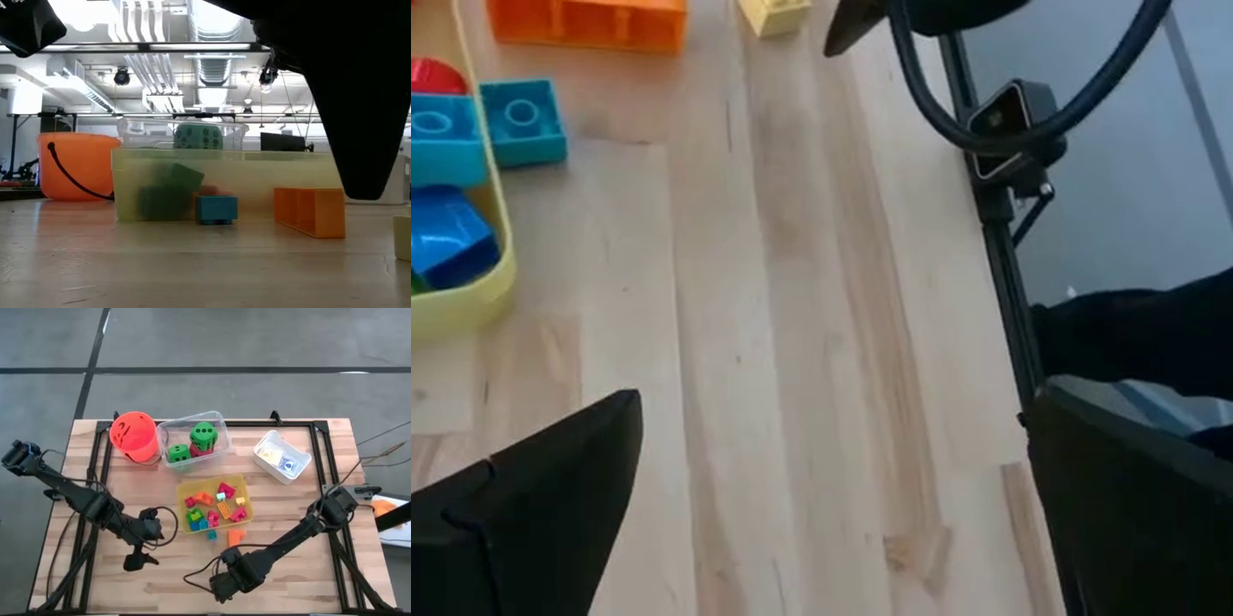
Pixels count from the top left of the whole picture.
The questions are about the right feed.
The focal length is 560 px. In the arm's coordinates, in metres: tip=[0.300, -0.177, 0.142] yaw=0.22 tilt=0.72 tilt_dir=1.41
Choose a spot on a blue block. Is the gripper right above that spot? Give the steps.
Blue block: at (522, 119)
Going straight down, the gripper lands at: (697, 455)
Offset right in the image: about -0.091 m
Offset up in the image: about 0.148 m
Image right, in the arm's axes = (cos(yaw), sin(yaw)) = (cos(0.22), sin(0.22)) = (0.976, 0.218)
Image up, in the arm's axes = (-sin(yaw), cos(yaw)) = (-0.218, 0.976)
Move = offset right * image right + offset up * image up = -0.091 * (0.976, 0.218) + 0.148 * (-0.218, 0.976) = (-0.121, 0.125) m
Goal = tip + move = (0.300, -0.177) + (-0.121, 0.125) = (0.179, -0.052) m
Distance to move = sqrt((-0.121)^2 + 0.125^2) = 0.174 m
Lined up (within 0.02 m)? 0.174 >= 0.02, so no
